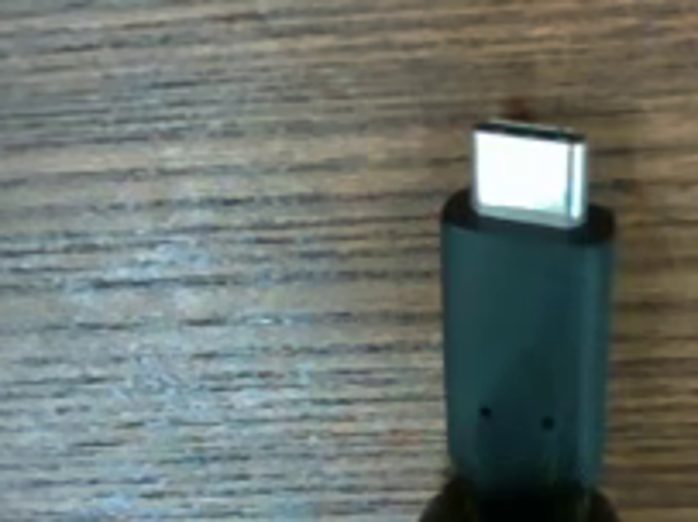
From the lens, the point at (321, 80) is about 8.1 centimeters away.
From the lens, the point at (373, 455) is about 9.7 centimeters away.
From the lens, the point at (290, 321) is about 9.2 centimeters away.
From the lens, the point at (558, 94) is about 7.7 centimeters away.
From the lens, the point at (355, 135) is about 8.2 centimeters away.
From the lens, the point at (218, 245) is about 8.9 centimeters away.
